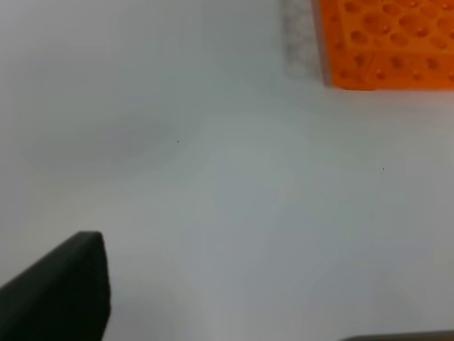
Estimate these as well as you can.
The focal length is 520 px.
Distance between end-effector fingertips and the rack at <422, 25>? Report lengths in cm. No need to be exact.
~40 cm.
